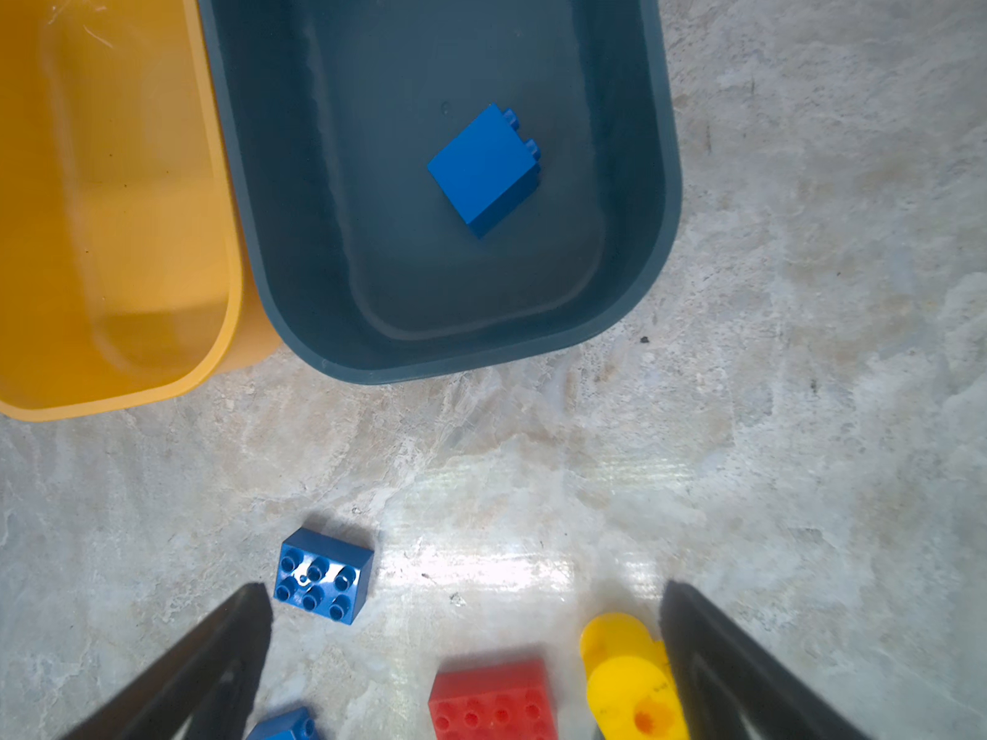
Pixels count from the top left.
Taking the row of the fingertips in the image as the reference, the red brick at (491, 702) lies below it.
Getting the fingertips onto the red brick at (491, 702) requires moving 15 mm to the right, 155 mm down and 58 mm forward.
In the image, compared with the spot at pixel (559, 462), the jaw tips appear lower.
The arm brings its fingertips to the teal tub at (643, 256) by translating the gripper 65 mm to the right, 55 mm up and 88 mm forward.
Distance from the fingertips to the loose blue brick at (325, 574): 162 mm.
